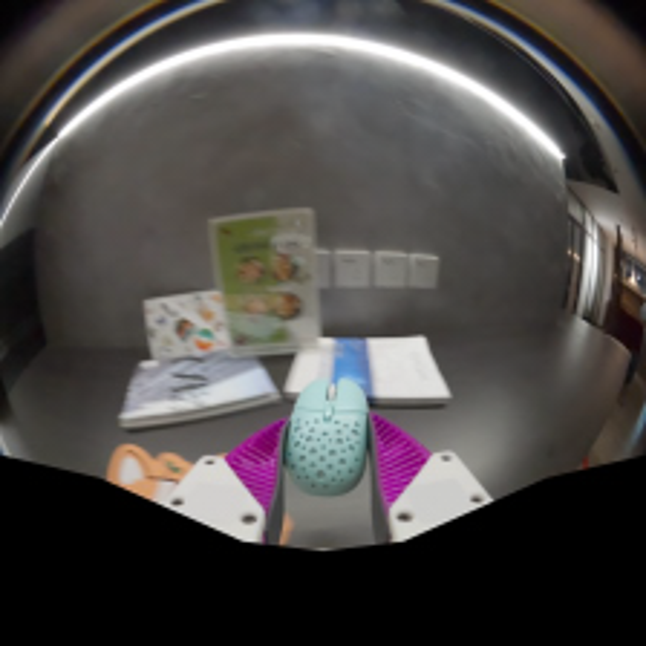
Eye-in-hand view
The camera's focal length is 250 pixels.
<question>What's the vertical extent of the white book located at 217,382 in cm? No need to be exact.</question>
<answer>The white book located at 217,382 rises 2 centimetres from the counter.</answer>
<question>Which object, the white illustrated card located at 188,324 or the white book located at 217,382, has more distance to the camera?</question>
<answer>Of the white illustrated card located at 188,324 and the white book located at 217,382, the camera is farther from the white illustrated card.</answer>
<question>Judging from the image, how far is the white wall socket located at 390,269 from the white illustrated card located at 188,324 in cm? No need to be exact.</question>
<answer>The actual distance between the white wall socket located at 390,269 and the white illustrated card located at 188,324 is close to 52 centimetres.</answer>
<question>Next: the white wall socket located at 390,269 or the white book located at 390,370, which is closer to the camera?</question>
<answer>Of the white wall socket located at 390,269 and the white book located at 390,370, the camera is closer to the white book.</answer>
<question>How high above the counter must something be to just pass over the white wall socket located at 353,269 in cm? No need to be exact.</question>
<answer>The top of the white wall socket located at 353,269 is 23 centimetres above the counter.</answer>
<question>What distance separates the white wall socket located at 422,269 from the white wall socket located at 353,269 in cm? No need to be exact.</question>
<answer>The white wall socket located at 353,269 lies at a distance from the white wall socket located at 422,269 of about 19 centimetres.</answer>
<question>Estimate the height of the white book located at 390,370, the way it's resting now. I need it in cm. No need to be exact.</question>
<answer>The white book located at 390,370 stands 3 centimetres high.</answer>
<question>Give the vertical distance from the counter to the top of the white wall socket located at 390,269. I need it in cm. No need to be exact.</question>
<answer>Measured up from the counter, the highest point of the white wall socket located at 390,269 is at 23 centimetres.</answer>
